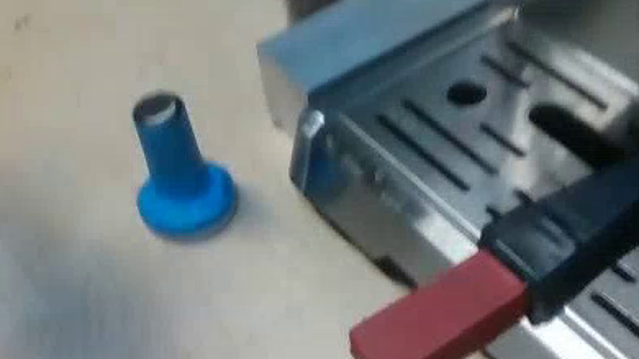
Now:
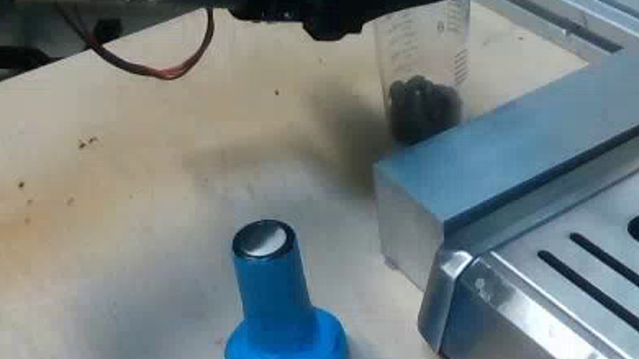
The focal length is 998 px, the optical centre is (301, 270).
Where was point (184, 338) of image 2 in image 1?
[105, 190]
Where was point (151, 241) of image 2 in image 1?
[79, 110]
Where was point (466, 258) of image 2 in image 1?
[319, 121]
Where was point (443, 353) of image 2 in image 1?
[308, 196]
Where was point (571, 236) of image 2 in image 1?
[403, 100]
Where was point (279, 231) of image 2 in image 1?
[172, 102]
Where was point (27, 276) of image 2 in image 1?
out of view
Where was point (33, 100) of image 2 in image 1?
out of view
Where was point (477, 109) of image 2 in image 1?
out of view
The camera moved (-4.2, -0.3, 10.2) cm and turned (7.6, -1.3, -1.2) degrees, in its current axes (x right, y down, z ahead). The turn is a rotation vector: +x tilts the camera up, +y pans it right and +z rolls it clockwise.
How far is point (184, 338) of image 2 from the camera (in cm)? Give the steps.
Match in image 1: (105, 190)
Lens distortion: small
With the camera's turn undone = (105, 190) rotated by (-7.6, 1.3, 1.2) degrees = (129, 319)
Shift in x = 129 - 184 = -55 px
Pixels from centre = 129 - 301 = -172 px
Depth = (focal length · move right - pixels from centre · move ahead) / shift = (998 · (-4.2) - (-172) · 10.2) / (-55) = (-4191.6 - (-1754.4)) / (-55) = -2437.2 / (-55) = 44.3 cm
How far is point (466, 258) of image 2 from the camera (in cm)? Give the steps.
Match in image 1: (319, 121)
Lens distortion: small
With the camera's turn undone = (319, 121) rotated by (-7.6, 1.3, 1.2) degrees = (343, 255)
Shift in x = 343 - 466 = -123 px
Pixels from centre = 343 - 301 = 42 px
Depth = (focal length · move right - pixels from centre · move ahead) / shift = (998 · (-4.2) - 42 · 10.2) / (-123) = (-4191.6 - 428.4) / (-123) = -4620 / (-123) = 37.6 cm
